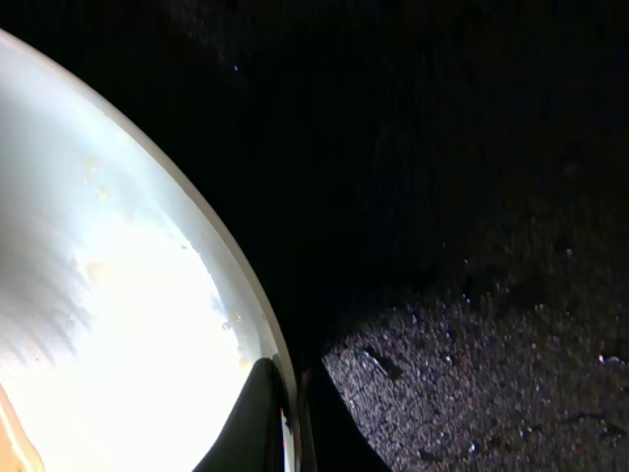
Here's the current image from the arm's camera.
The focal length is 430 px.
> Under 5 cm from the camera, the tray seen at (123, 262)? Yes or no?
No
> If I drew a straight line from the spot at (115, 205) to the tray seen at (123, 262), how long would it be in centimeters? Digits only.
1.4
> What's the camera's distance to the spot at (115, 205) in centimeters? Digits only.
9.2
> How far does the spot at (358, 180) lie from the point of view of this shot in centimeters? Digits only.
9.0
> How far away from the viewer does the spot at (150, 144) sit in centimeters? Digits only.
8.7
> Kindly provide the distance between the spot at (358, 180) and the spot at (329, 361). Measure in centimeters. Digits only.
4.5
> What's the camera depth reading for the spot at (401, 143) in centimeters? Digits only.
8.7
